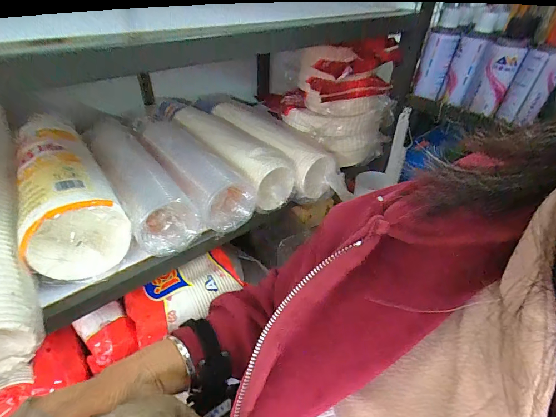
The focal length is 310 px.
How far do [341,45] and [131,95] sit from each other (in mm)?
652

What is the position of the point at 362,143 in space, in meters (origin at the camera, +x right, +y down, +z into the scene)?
(0.182, -0.139, 0.675)

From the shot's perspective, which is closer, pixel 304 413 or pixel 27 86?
pixel 304 413

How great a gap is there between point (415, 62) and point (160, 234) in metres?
0.606

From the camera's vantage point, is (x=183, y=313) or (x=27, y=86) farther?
(x=27, y=86)

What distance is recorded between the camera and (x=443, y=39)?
65.0 cm

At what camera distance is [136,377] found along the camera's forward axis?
0.291m

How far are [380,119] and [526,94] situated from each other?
258mm

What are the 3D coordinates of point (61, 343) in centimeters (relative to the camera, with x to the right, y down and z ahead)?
(-33.4, 20.9, 48.6)

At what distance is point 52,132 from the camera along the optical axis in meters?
0.563

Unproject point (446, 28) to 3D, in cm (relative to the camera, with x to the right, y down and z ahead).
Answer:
(34.7, -37.1, 64.6)

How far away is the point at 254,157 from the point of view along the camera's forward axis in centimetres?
53.7

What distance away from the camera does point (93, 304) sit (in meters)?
0.447

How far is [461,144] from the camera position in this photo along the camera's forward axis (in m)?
0.665

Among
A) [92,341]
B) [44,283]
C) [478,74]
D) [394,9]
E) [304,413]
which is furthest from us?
[478,74]

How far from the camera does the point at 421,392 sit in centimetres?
15.9

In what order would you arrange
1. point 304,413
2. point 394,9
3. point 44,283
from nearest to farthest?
point 304,413 < point 44,283 < point 394,9

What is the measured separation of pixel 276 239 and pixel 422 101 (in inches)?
17.53

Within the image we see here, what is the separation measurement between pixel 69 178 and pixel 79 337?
0.250 meters

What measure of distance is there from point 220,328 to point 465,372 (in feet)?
0.933

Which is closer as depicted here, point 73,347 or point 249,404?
point 249,404

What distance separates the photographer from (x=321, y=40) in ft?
1.549

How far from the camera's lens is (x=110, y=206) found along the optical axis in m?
0.412
